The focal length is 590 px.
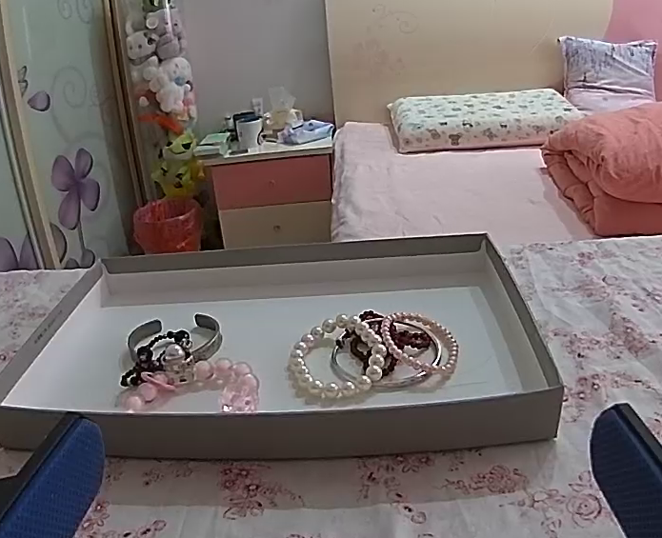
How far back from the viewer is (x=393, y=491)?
27.0cm

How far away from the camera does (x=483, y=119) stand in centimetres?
187.0

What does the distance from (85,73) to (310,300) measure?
6.357 feet

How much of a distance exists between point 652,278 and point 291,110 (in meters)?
1.952

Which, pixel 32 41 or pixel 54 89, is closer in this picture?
pixel 32 41

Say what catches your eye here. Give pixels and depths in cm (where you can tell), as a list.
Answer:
- pink bead bracelet (222, 380)
- shallow grey tray (255, 437): 28.7 cm
- silver cuff (146, 334)
- white pearl bracelet (317, 370)

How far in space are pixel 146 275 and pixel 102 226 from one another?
1800 millimetres

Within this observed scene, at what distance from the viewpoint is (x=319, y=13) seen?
7.188 ft

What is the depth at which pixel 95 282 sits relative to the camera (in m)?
0.468

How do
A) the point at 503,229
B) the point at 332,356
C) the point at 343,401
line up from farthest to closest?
the point at 503,229 → the point at 332,356 → the point at 343,401

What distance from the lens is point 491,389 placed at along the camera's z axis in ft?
1.084

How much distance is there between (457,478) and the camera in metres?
0.272

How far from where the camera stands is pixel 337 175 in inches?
73.73

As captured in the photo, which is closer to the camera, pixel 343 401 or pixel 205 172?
pixel 343 401

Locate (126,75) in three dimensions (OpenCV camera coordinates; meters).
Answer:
(-0.881, -0.818, 2.313)

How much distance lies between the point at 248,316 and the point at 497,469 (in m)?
0.228

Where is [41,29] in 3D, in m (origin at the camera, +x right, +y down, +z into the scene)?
(-0.957, -0.772, 1.646)

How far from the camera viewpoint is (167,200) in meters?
2.261
